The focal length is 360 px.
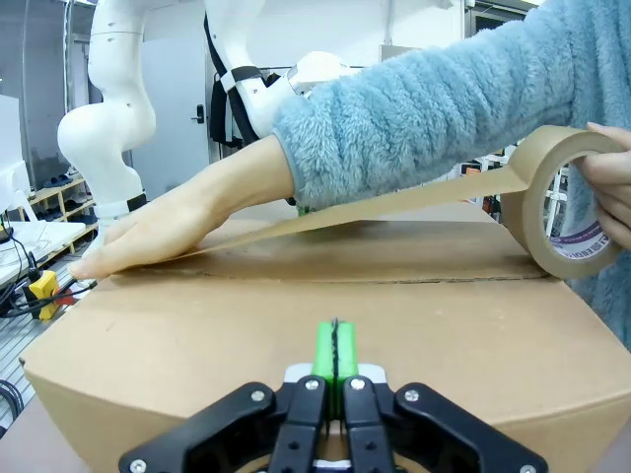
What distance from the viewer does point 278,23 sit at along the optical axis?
295.5 centimetres

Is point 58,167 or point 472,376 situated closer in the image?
point 472,376

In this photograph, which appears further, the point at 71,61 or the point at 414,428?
the point at 71,61

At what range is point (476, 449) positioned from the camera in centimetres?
7.2

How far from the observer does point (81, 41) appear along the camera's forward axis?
9.115 feet

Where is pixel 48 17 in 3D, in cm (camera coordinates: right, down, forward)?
(-251.3, -223.6, 226.7)

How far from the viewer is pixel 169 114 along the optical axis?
332.5cm

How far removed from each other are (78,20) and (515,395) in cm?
429.8

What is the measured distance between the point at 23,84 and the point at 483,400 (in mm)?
3610

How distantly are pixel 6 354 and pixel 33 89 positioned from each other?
3058 mm

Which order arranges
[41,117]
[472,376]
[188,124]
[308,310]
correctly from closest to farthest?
[472,376]
[308,310]
[41,117]
[188,124]

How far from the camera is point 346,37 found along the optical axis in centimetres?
294.5

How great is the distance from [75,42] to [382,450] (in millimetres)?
4116

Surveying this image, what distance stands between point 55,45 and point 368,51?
3.072m

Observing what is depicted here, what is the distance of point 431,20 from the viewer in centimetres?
277.4

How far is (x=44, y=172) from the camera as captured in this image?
260.6 centimetres

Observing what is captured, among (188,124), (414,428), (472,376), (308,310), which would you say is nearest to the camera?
(414,428)

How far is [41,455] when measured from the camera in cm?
19.4

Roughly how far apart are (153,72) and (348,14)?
6.661 ft

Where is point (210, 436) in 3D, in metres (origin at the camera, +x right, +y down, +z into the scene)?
(-0.025, 0.050, 0.083)

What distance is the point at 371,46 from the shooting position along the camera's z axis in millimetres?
2952

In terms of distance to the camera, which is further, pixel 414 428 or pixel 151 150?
pixel 151 150

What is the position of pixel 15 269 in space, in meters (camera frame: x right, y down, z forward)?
(-0.739, 0.058, 0.693)
